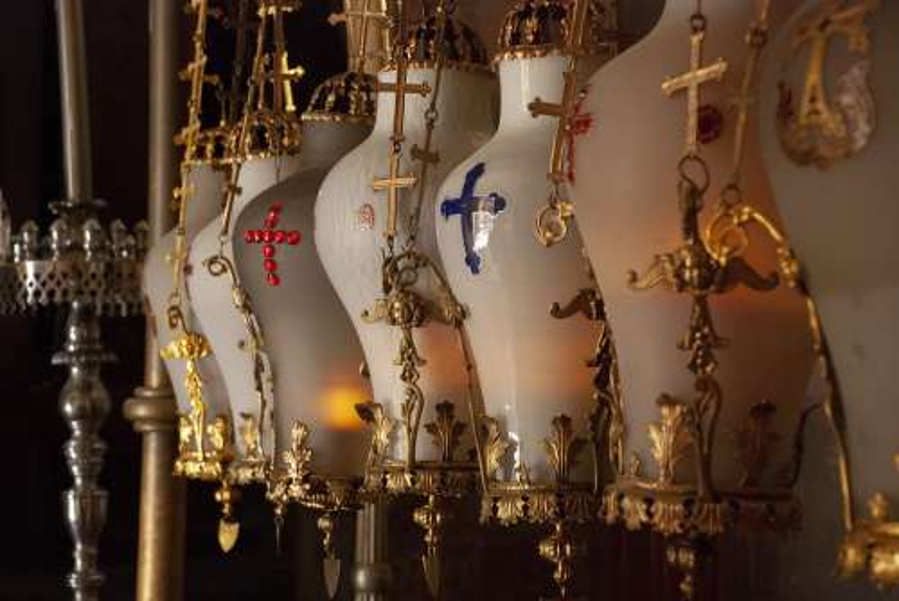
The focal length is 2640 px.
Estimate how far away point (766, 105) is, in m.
2.23
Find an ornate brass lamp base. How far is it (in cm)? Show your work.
Location: (700, 510)
Opposite edges: (603, 504), (801, 515)
Size in the image = sqrt((801 - 603)^2 + (515 - 504)^2) = 198 px
Actual size: about 17.8 cm
Distance from the camera = focal length * actual size / size in the image = 2640 * 17.8 / 198 = 237.3 cm
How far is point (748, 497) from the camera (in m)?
2.37
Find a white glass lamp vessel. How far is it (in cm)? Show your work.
Location: (369, 220)
Opposite edges: (387, 454), (427, 26)
Size in the image = sqrt((427 - 387)^2 + (454 - 26)^2) = 430 px
Actual size: about 48.2 cm
Distance from the camera = focal length * actual size / size in the image = 2640 * 48.2 / 430 = 295.9 cm
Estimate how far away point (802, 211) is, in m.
2.19
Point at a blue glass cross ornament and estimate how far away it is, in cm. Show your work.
Location: (473, 216)
Opposite edges: (475, 274), (479, 162)
Size in the image = sqrt((479 - 475)^2 + (274 - 162)^2) = 112 px
Actual size: about 11.3 cm
Distance from the camera = focal length * actual size / size in the image = 2640 * 11.3 / 112 = 266.4 cm
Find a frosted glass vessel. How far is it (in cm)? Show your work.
Location: (518, 272)
Opposite edges: (504, 60), (536, 481)
Size in the image = sqrt((536 - 504)^2 + (481 - 60)^2) = 422 px
Actual size: about 42.9 cm
Distance from the camera = focal length * actual size / size in the image = 2640 * 42.9 / 422 = 268.4 cm
